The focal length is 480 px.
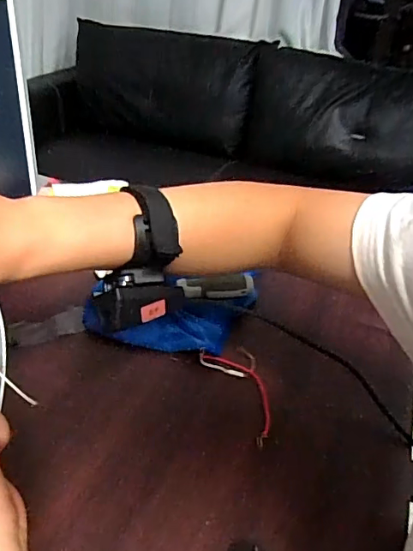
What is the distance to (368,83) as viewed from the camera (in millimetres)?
1875

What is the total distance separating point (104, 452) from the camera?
15.69 inches

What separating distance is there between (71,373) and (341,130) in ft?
5.42

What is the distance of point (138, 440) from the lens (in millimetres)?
416

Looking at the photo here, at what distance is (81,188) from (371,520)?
0.61m

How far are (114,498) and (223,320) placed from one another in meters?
0.23

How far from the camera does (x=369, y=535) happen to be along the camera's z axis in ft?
1.18

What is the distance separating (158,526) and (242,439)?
112 mm

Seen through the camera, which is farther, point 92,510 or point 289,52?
point 289,52

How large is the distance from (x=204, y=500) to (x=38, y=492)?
0.13 metres

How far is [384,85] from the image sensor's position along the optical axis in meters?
1.86

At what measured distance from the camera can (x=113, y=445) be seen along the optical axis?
15.96 inches

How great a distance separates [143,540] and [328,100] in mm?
1816

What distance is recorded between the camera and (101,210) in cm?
31.6

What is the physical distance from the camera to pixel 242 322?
530 millimetres

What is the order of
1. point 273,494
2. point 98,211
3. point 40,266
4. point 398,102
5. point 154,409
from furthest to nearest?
1. point 398,102
2. point 154,409
3. point 273,494
4. point 98,211
5. point 40,266

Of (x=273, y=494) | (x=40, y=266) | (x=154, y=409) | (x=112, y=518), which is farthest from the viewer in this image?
(x=154, y=409)

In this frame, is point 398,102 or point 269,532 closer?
point 269,532

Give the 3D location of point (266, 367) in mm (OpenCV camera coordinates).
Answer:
(61, 96, 500)

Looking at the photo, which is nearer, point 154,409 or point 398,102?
point 154,409

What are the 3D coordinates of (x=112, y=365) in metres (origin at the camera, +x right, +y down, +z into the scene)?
(-0.098, 0.094, 0.479)

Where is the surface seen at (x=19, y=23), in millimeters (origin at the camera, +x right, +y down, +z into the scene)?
(-750, -997, 1894)

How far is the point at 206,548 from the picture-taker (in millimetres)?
341
